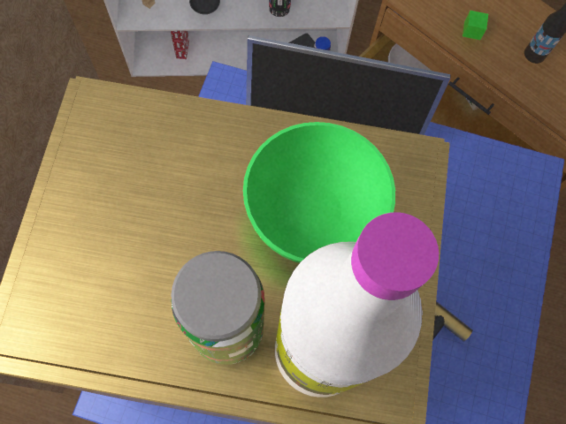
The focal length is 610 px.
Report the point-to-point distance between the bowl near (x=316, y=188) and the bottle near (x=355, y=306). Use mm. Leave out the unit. 295
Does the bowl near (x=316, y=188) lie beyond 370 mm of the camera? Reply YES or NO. YES
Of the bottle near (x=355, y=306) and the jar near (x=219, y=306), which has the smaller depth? bottle
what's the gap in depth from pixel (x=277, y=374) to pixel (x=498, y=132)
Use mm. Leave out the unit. 1347
